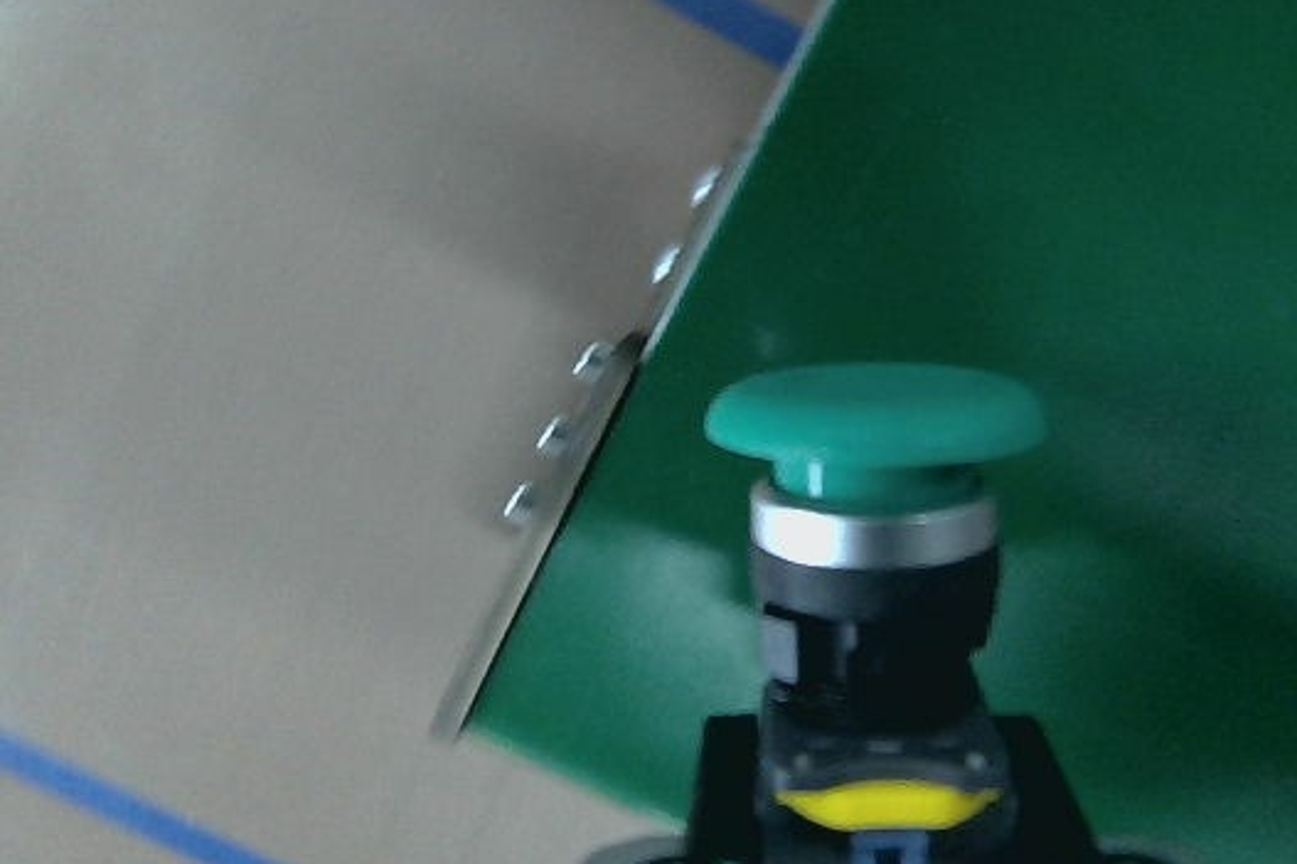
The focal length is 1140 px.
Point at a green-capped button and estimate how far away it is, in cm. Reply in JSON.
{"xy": [862, 436], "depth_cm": 13.1}
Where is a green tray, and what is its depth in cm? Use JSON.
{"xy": [1172, 121], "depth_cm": 18.4}
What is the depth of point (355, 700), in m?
0.282
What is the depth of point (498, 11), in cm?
25.2
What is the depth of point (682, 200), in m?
0.259
